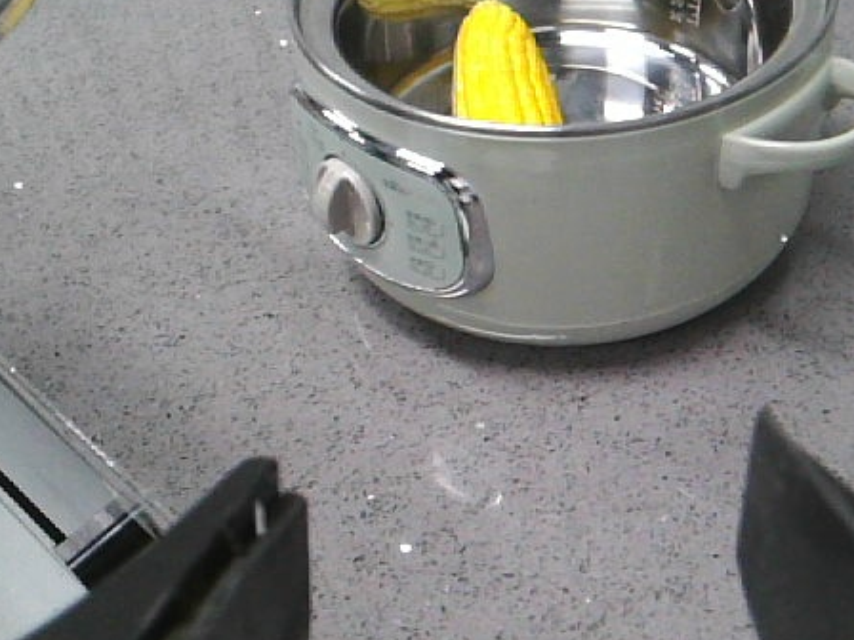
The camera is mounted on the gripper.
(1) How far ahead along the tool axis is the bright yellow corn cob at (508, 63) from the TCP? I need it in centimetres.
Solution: 35.0 cm.
